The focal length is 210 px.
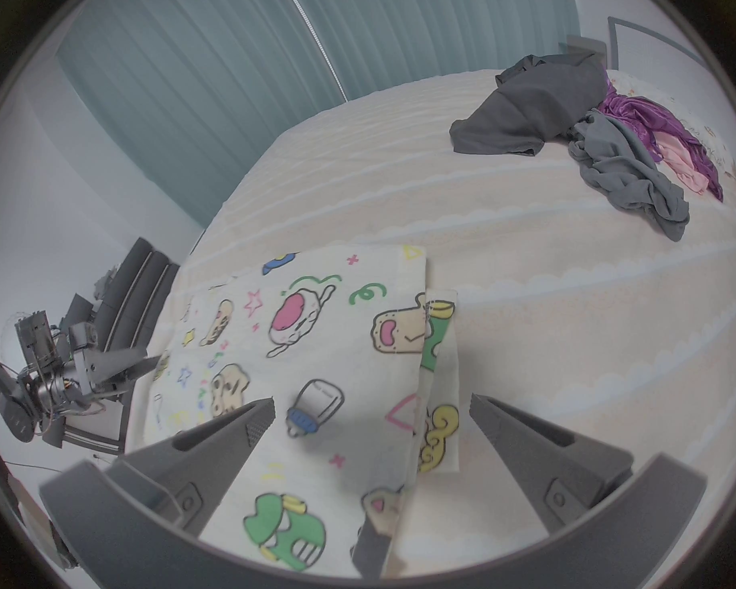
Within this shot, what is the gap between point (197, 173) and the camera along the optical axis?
1.228 meters

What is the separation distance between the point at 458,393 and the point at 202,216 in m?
2.330

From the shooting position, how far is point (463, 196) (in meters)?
0.186

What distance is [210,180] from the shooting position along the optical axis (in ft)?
4.317

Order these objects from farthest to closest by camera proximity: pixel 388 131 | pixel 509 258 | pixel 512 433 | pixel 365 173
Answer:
pixel 388 131 > pixel 365 173 > pixel 509 258 > pixel 512 433

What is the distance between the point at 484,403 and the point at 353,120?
70.2 cm

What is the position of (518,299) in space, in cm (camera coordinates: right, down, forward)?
(10.1, 0.3, 12.1)

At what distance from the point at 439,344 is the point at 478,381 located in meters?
0.032

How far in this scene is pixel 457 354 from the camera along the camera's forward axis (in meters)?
0.119

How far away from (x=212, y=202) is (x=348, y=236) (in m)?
2.020

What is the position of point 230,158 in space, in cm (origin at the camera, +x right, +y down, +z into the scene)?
(-102.6, -102.0, 120.5)

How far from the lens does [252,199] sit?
41.8cm

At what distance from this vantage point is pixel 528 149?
0.612 ft

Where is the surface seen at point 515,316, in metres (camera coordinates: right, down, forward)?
(0.095, 0.014, 0.116)

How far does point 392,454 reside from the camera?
0.083 metres

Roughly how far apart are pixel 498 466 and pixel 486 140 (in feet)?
1.083

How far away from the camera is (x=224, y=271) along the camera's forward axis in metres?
0.289

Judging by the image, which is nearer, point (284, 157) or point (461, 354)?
point (461, 354)

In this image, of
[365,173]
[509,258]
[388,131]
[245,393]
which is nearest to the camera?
[245,393]

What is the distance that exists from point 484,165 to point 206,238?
590mm

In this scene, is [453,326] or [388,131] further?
[388,131]

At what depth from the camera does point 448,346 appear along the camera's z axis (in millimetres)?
124

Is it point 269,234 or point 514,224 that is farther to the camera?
point 269,234
